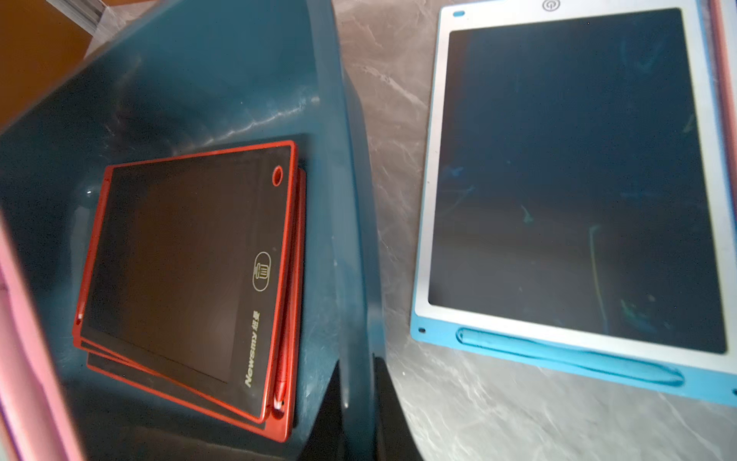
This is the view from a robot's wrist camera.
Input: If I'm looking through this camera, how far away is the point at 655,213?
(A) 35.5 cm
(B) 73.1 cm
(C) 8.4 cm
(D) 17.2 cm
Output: (D)
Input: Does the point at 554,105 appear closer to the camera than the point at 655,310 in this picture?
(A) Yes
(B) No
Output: (B)
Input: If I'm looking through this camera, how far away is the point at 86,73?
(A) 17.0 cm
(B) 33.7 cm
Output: (A)
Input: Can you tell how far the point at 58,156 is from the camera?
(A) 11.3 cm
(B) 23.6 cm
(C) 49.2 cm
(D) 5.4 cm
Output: (B)
